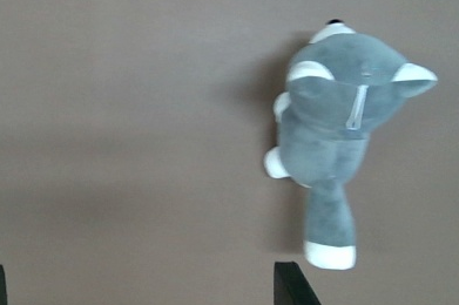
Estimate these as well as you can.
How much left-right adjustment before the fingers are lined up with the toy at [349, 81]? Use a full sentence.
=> The side-to-side move that centers the gripper on the toy at [349, 81] is 18.3cm right.
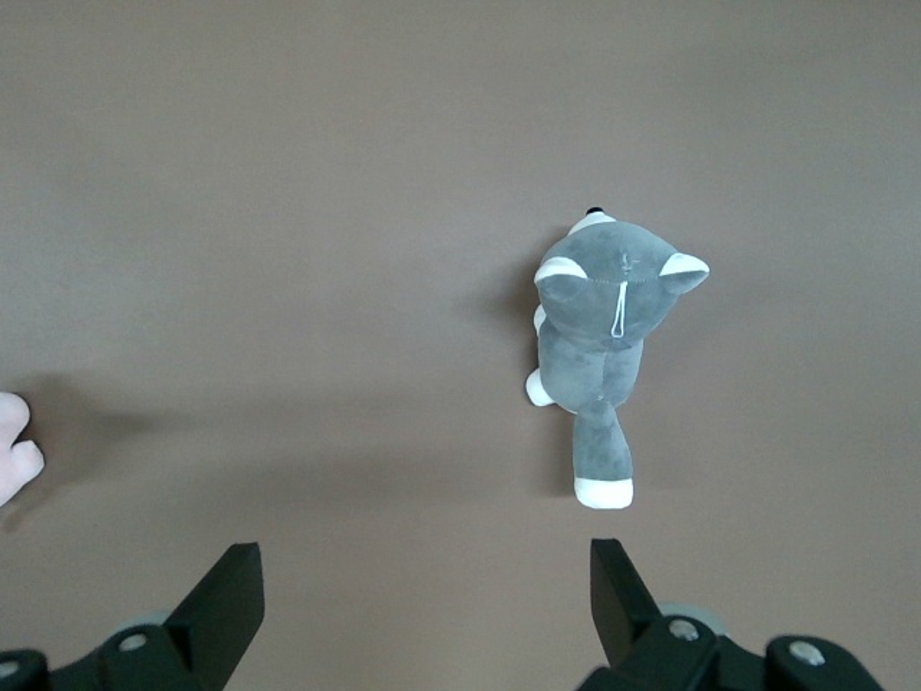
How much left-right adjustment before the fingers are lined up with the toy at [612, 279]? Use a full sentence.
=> The side-to-side move that centers the gripper on the toy at [612, 279] is 13.0cm right.
